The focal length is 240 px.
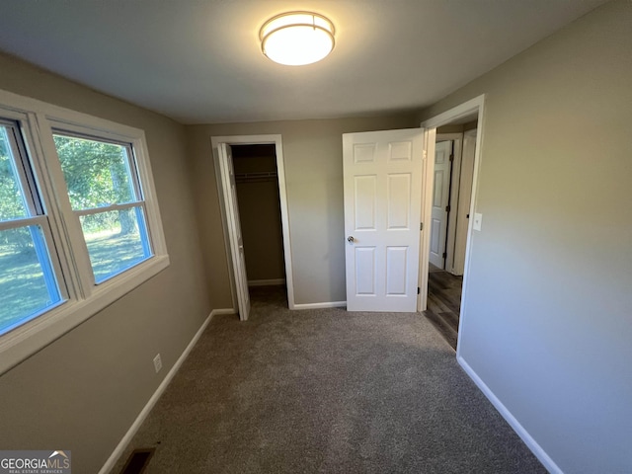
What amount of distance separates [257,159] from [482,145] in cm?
283

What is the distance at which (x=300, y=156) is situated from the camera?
8.67 feet

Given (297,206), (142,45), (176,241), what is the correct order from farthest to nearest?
(297,206) > (176,241) > (142,45)

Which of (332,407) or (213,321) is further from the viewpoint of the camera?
(213,321)

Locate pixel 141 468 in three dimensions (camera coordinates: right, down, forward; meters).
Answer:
(-0.99, 1.31, 1.34)

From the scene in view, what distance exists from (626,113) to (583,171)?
232mm

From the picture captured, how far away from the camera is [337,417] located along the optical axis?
5.25 ft

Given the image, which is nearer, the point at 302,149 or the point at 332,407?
the point at 332,407

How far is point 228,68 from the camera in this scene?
131 cm

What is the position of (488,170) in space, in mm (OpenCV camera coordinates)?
(1149, -444, 1580)

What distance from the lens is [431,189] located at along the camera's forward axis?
2.54 metres

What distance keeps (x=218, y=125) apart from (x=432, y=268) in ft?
12.5

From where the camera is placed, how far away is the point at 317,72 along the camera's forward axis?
4.60ft

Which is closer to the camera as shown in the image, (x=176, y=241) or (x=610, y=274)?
(x=610, y=274)

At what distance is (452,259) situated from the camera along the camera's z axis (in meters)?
3.78

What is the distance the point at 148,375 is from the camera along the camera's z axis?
1744 mm

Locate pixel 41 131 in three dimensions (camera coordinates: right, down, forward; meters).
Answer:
(-1.33, -0.51, 1.15)

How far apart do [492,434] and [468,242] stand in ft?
4.00

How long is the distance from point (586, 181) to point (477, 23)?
829mm

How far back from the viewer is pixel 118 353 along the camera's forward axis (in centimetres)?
148

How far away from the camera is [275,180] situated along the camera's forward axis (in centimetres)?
357

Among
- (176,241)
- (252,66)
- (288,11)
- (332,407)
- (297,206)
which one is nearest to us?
(288,11)

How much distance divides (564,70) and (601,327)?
3.79 ft
